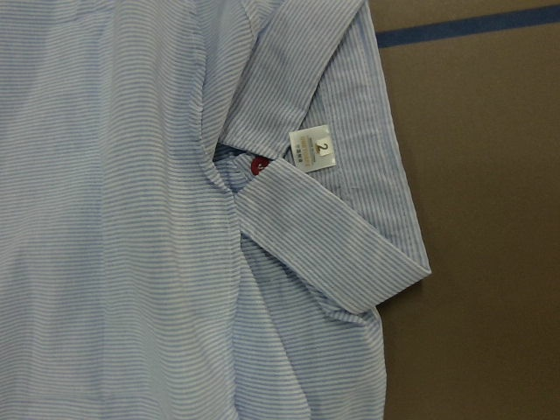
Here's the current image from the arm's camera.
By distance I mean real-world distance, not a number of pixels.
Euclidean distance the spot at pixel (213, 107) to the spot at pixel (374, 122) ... 9 cm.
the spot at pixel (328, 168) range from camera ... 24 cm.
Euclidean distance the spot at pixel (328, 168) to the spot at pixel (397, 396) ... 13 cm.
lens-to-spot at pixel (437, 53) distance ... 23 cm.
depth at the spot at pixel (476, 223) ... 22 cm.
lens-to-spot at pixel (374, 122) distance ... 23 cm.
